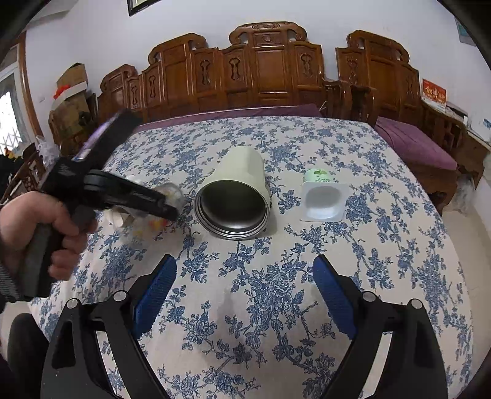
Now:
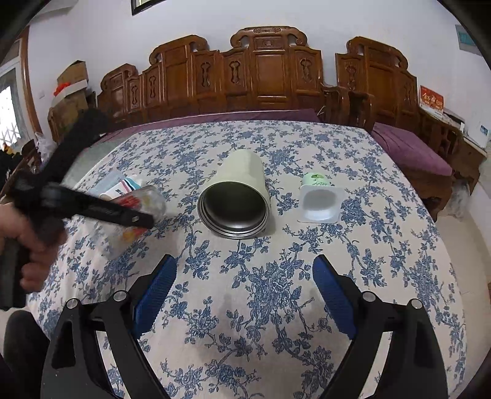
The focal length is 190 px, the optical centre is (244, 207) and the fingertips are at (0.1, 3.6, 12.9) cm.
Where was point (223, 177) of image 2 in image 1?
[221, 175]
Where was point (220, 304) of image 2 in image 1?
[218, 309]
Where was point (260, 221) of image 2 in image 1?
[260, 221]
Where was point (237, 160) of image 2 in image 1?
[235, 157]
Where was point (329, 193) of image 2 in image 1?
[333, 189]
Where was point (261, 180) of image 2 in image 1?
[260, 178]
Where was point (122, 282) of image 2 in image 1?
[119, 285]
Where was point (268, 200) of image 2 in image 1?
[268, 198]
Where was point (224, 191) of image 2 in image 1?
[223, 189]
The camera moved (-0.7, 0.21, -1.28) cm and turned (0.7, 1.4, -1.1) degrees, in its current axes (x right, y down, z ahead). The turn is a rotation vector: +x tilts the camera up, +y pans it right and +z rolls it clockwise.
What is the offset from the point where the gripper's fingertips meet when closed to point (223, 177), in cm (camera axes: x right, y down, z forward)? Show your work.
In image 1: (221, 175)
Lens distortion: small
Corrected for the turn = (221, 175) rotated by (-0.7, -1.4, 1.1) degrees = (217, 177)
Parallax in x = 217 − 223 = -6 px, too small to triangulate
Depth ≈ 21.7 cm
Right of the camera = (x − centre x) × depth / focal length = (223 − 244) × 21.7 / 190 = -2.4 cm
Down from the camera = (y − centre y) × depth / focal length = (177 − 207) × 21.7 / 190 = -3.4 cm
Offset = (right, down, depth) − fingertips = (-2.4, -3.4, 21.7) − (0.1, 3.6, 12.9) = (-2.5, -7.0, 8.8) cm
If I closed now, would that point be between the fingertips? no
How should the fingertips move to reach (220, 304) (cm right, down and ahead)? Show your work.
In image 1: (218, 309)
Lens distortion: too large to triangulate
Depth ≈ 19.0 cm
Right of the camera ≈ -2.7 cm
Down from the camera ≈ 10.9 cm
Offset = (right, down, depth) − fingertips = (-2.7, 10.9, 19.0) − (0.1, 3.6, 12.9) = (-2.8, 7.3, 6.1) cm
If I closed now, would that point be between the fingertips? no
